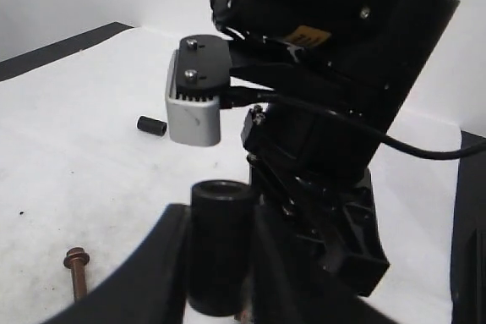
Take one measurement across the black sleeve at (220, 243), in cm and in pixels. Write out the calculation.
Physical span ≈ 3.5 cm
Opposite edges: (216, 317), (225, 180)
Span in the image = √((225 − 216)² + (317 − 180)²) = 137 px
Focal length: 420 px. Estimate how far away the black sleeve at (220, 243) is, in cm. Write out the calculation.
Depth = focal length × physical span / span in the image = 420 × 3.5 / 137 = 10.7 cm
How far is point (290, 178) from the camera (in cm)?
21.1
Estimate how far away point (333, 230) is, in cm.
18.7
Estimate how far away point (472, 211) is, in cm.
45.7
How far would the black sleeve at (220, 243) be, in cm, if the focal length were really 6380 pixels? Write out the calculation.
Depth = focal length × physical span / span in the image = 6380 × 3.5 / 137 = 163.0 cm
